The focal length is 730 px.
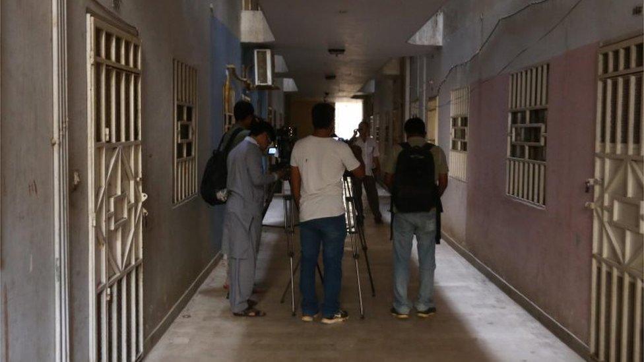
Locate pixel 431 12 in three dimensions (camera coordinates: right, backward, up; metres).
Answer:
(1.12, -7.53, 1.73)

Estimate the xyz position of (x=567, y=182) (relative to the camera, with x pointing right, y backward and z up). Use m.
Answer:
(1.57, -4.70, -0.01)

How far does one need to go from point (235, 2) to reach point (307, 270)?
16.0 ft

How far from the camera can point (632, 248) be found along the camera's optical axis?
3.78 metres

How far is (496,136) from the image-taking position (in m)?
6.56

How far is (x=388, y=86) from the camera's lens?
17.3 metres

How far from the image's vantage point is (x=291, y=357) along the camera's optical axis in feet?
14.5

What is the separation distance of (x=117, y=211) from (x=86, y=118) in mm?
664

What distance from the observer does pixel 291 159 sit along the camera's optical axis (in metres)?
5.03

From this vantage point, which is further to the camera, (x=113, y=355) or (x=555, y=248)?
(x=555, y=248)

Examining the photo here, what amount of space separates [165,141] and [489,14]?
138 inches

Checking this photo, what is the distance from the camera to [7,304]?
238 centimetres

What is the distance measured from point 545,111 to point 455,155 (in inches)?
132

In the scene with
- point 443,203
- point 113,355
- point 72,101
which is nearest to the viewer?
point 72,101

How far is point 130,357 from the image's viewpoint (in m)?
3.96

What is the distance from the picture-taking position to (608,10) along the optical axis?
4.07 metres

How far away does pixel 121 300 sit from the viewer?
3.79 metres

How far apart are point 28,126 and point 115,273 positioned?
4.18 ft

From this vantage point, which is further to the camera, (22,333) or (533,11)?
(533,11)

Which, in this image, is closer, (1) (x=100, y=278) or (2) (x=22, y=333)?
(2) (x=22, y=333)

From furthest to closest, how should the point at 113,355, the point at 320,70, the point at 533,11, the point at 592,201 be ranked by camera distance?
the point at 320,70 > the point at 533,11 > the point at 592,201 > the point at 113,355

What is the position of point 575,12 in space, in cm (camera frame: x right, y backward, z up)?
(159, -461, 106)

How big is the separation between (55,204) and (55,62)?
0.54 m
